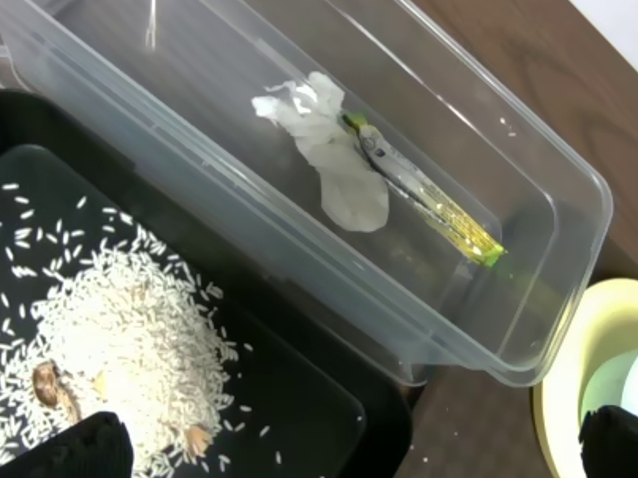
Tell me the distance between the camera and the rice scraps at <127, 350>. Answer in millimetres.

268mm

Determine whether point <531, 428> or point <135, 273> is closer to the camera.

Point <135, 273>

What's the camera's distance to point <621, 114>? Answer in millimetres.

450mm

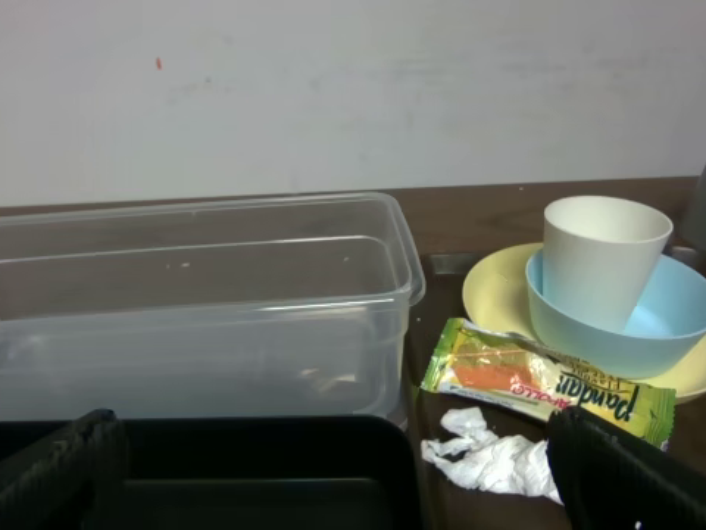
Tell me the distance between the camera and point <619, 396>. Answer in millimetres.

269mm

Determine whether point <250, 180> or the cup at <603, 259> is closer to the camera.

The cup at <603, 259>

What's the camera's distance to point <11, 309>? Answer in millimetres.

366mm

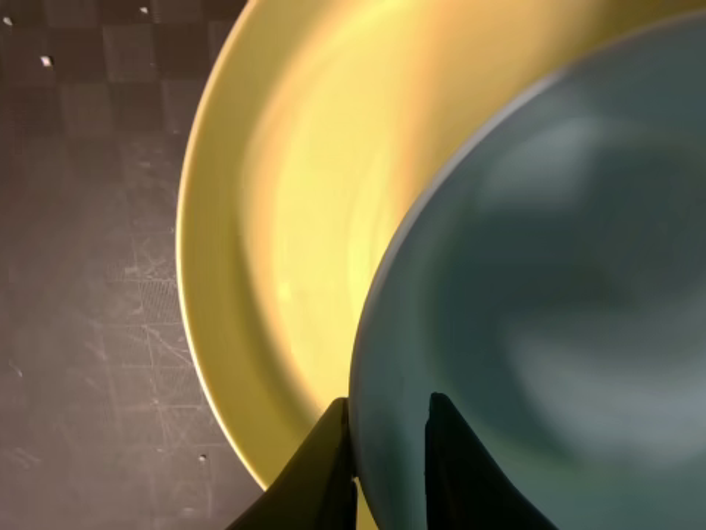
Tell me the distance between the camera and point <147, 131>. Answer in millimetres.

120mm

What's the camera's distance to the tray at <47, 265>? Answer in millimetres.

130mm

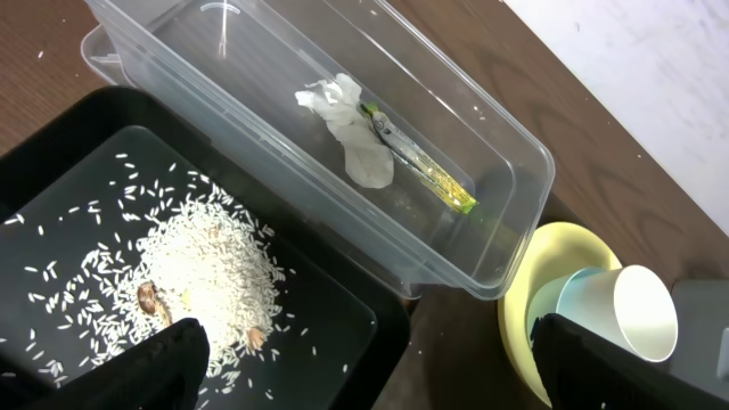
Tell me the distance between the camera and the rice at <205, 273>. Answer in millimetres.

262mm

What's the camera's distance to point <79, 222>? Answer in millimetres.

242mm

